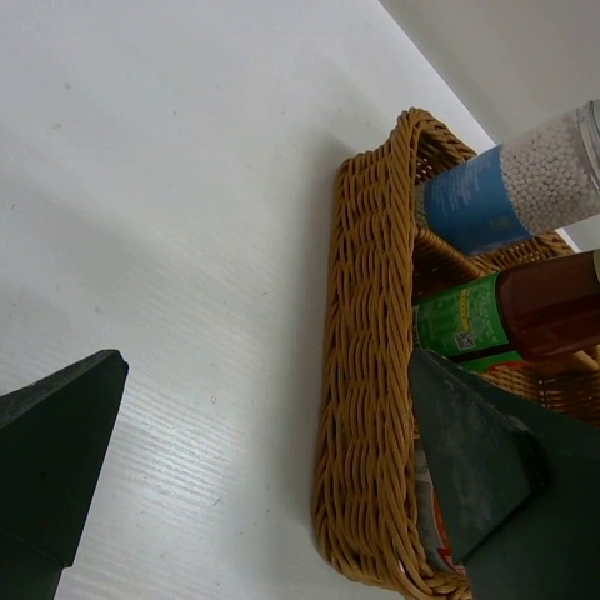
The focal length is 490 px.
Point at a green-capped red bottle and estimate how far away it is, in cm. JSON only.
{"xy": [536, 311], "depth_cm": 23.4}
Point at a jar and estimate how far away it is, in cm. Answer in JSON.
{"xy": [576, 168], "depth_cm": 24.6}
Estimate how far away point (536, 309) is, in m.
0.23
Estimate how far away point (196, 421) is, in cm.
22.4
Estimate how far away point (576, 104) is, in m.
0.54
